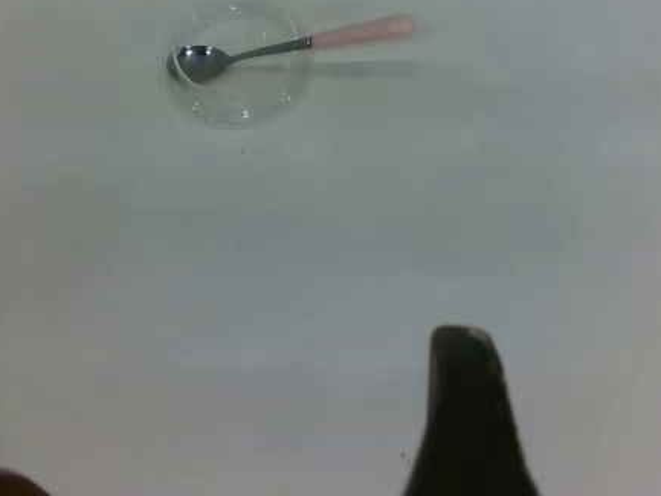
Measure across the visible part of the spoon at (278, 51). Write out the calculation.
True span ≈ 14.7 cm
Edge pixels: (167, 68), (411, 32)
Apparent span = √((411 - 167)² + (68 - 32)²) = 247 px
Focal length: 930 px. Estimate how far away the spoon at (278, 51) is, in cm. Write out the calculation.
Depth = focal length · true span / apparent span = 930 · 14.7 / 247 = 55.3 cm
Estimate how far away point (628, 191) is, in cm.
49.7
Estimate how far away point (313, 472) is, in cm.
43.9
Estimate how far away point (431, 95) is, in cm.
53.4
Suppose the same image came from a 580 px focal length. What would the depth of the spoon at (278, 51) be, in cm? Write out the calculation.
Depth = focal length · true span / apparent span = 580 · 14.7 / 247 = 34.5 cm
